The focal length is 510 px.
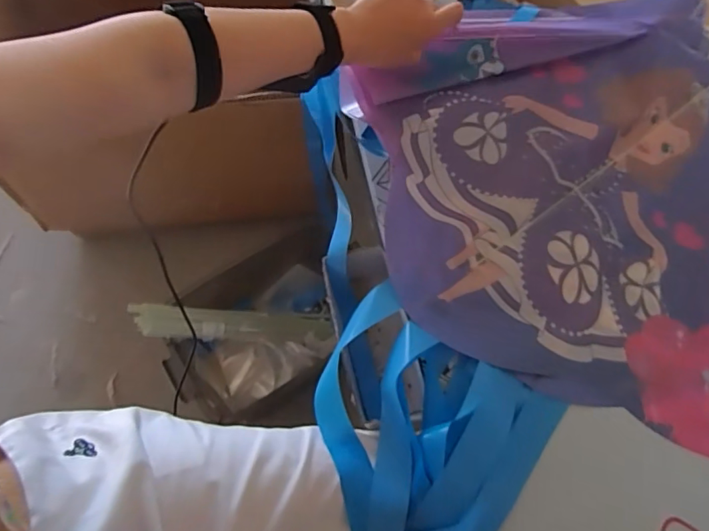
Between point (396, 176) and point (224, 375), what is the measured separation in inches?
23.82

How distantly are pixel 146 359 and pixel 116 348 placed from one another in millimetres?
74

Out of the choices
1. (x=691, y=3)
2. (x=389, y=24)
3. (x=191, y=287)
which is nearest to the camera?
(x=389, y=24)

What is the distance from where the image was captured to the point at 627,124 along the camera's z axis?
0.616 metres

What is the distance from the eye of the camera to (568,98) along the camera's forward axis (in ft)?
2.029

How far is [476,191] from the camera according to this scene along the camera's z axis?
611 mm

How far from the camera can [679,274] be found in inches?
24.12

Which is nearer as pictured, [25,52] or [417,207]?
[25,52]

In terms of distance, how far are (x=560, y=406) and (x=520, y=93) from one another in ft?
1.226

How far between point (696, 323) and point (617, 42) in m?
0.349

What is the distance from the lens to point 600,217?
624 millimetres

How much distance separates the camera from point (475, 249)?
60.0 cm

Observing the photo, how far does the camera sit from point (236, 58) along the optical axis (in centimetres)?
40.6

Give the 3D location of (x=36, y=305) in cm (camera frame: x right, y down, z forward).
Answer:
(-69.6, 8.8, 110.9)

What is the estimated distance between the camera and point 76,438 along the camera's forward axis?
19.28 inches

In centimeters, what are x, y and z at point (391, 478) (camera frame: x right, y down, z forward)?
(4.0, 22.9, 54.4)

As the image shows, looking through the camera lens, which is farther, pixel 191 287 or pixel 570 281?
pixel 191 287

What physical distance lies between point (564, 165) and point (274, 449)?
0.464 m

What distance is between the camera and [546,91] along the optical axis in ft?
2.050

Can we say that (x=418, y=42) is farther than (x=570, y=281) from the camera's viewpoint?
No

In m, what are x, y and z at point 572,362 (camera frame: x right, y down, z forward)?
(0.248, 0.110, 0.577)

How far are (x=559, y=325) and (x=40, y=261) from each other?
42.30 inches

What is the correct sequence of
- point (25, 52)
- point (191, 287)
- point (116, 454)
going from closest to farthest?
point (25, 52), point (116, 454), point (191, 287)
